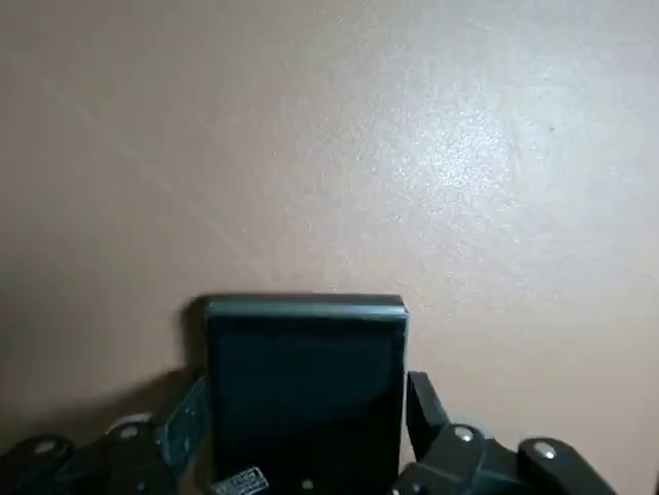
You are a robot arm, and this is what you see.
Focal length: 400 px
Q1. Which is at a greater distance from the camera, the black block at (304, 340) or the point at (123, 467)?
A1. the black block at (304, 340)

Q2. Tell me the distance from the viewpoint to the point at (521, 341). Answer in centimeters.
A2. ~16 centimetres

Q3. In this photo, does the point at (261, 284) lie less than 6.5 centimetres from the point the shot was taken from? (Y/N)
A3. N

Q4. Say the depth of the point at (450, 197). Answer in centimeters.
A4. ~15 centimetres

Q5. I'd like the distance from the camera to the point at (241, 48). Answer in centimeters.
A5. ~14 centimetres

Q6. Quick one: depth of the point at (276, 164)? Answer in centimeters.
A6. ~15 centimetres

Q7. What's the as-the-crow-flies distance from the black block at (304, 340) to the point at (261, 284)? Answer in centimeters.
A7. ~3 centimetres

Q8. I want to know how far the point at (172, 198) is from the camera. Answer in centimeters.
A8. ~15 centimetres

